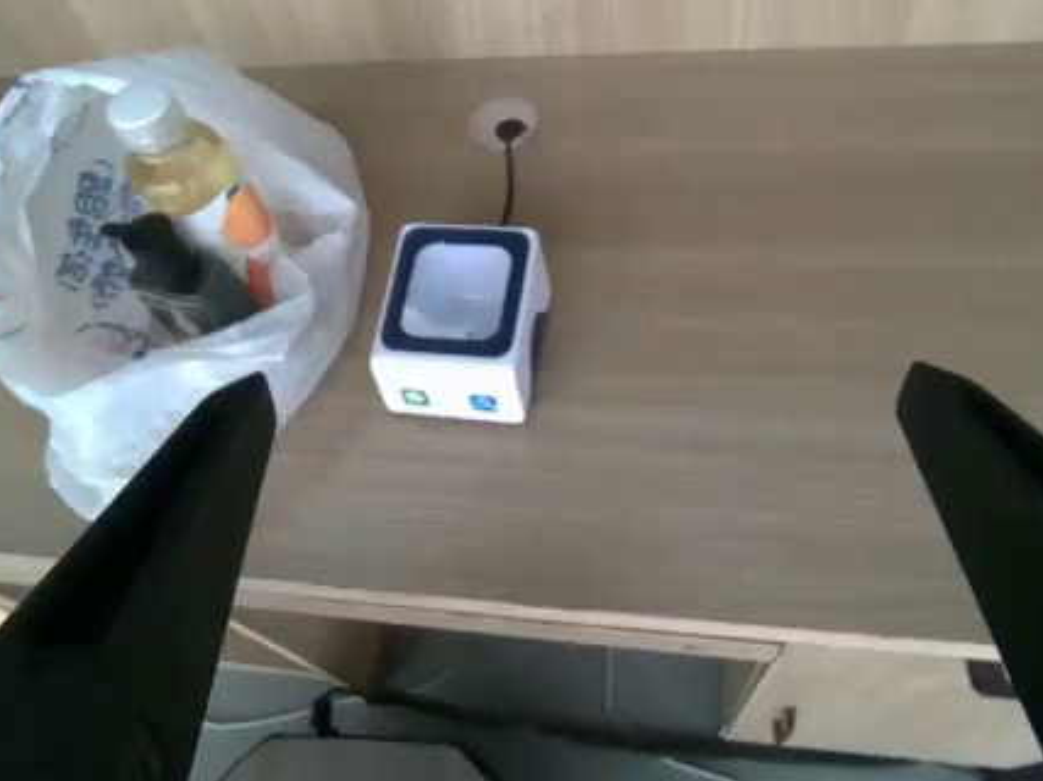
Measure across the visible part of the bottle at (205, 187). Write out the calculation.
Physical span ≈ 5.1 cm
Opposite edges: (174, 219), (235, 159)
Apparent span = √((235 − 174)² + (219 − 159)²) = 86 px
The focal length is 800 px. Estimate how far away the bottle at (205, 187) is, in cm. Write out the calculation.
Depth = focal length × physical span / apparent span = 800 × 5.1 / 86 = 47.4 cm
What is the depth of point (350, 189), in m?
0.57
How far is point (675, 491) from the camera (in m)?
0.48
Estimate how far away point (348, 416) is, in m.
0.54
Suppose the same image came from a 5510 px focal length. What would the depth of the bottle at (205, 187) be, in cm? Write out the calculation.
Depth = focal length × physical span / apparent span = 5510 × 5.1 / 86 = 326.8 cm
